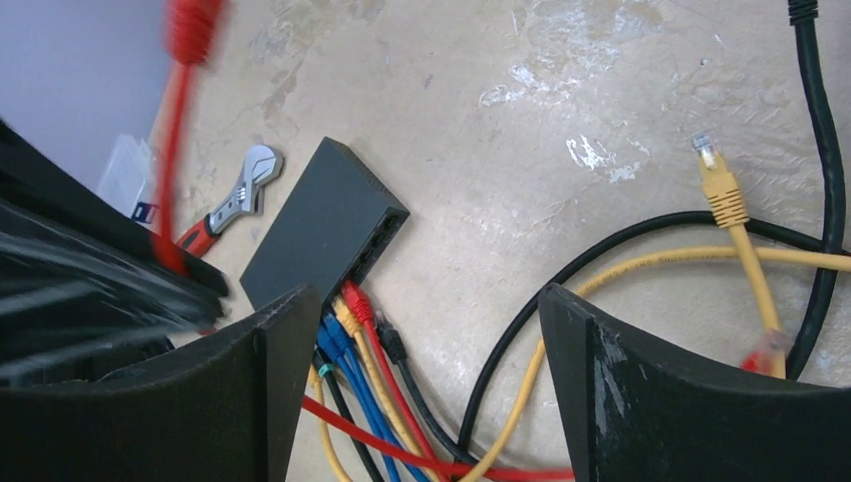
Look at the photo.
To reach the yellow plug seen at [722, 191], the hand has to go right.
The distance from the fingertips to the adjustable wrench is 335 mm.
The straight-line distance between the gripper tips and the red plug seen at [355, 298] is 180 mm.
